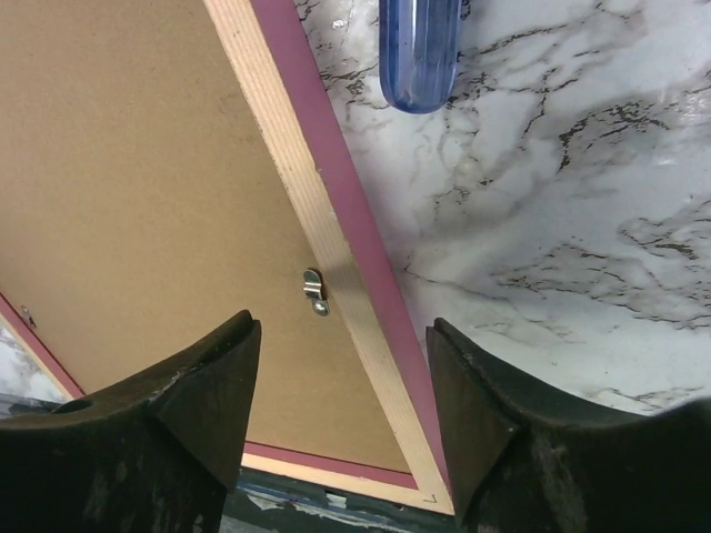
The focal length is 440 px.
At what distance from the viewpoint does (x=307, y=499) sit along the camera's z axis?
0.319 meters

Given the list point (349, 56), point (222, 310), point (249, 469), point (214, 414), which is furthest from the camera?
point (249, 469)

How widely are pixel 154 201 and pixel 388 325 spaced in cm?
11.7

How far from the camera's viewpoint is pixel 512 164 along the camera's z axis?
126mm

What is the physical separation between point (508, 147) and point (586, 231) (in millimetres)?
34

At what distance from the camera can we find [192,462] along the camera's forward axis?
0.287ft

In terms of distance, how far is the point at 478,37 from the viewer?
11.2 cm

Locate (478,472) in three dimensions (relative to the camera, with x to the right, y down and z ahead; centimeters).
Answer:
(2.2, 3.7, 7.9)

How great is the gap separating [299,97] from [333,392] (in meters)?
0.141

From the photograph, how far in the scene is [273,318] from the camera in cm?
20.1

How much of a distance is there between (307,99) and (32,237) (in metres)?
0.229

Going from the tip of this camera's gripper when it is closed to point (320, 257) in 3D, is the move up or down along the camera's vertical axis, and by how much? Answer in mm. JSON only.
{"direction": "up", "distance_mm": 24}

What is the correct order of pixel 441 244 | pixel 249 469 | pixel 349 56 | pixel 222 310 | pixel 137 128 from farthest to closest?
pixel 249 469 → pixel 222 310 → pixel 137 128 → pixel 441 244 → pixel 349 56

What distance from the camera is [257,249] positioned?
0.592 ft

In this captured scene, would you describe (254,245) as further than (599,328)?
Yes

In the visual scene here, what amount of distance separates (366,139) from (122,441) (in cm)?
11.0

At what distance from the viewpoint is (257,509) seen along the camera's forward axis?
371 millimetres

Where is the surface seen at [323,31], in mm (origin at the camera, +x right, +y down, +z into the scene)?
(-10, -71, 129)

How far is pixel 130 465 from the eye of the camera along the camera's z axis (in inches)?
2.55

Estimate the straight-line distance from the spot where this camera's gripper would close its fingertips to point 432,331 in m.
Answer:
0.034

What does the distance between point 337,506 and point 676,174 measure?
288mm

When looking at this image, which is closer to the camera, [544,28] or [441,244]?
[544,28]

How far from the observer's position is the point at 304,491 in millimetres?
316

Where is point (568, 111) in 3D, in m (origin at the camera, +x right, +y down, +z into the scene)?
(0.055, -0.041, 0.113)

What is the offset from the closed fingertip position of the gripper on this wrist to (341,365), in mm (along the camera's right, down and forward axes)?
(-2, 25, 51)

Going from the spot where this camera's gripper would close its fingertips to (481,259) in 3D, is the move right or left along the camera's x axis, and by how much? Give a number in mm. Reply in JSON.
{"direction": "right", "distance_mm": 47}

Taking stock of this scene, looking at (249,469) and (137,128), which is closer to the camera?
(137,128)
